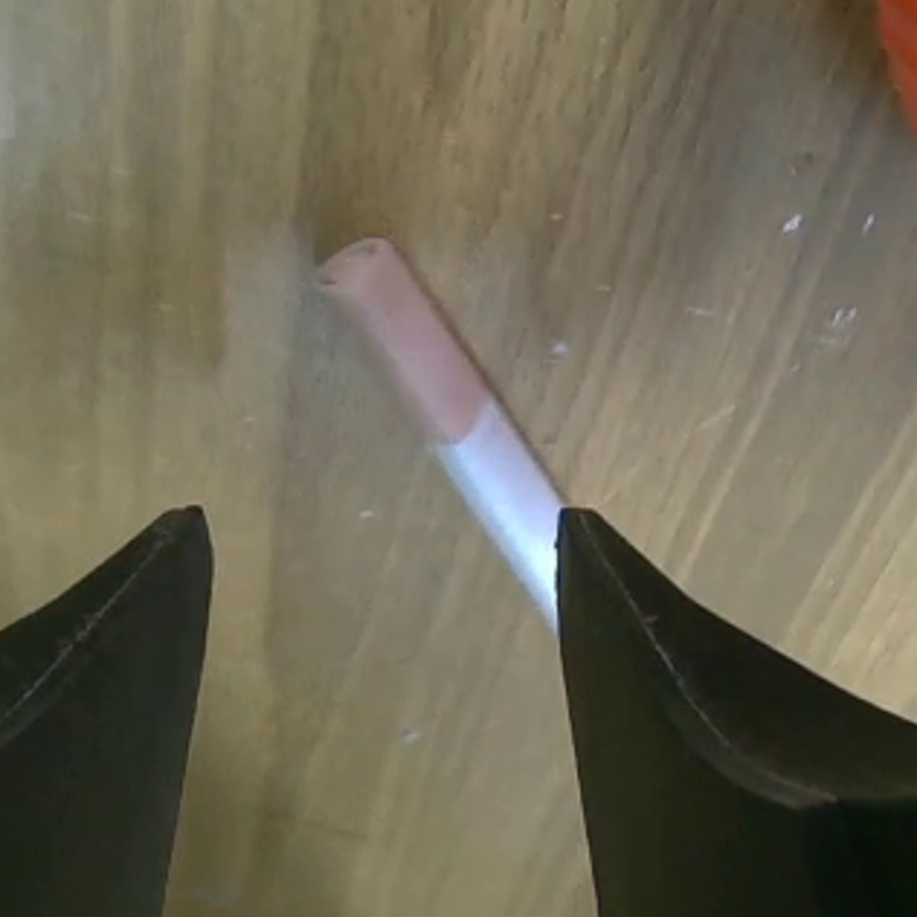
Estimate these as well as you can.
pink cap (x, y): x=433, y=387
